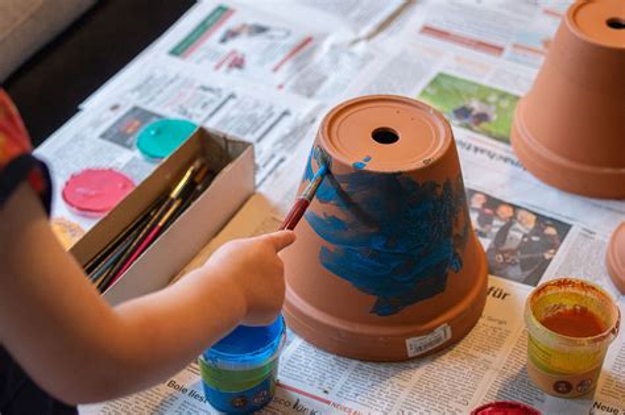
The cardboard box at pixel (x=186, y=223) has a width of 78mm.
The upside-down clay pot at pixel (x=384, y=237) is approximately 144mm in width.
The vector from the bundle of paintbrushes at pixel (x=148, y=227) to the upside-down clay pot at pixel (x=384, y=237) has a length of 234mm.
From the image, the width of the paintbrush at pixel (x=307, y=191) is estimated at 9mm.
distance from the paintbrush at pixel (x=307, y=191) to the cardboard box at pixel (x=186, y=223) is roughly 151mm
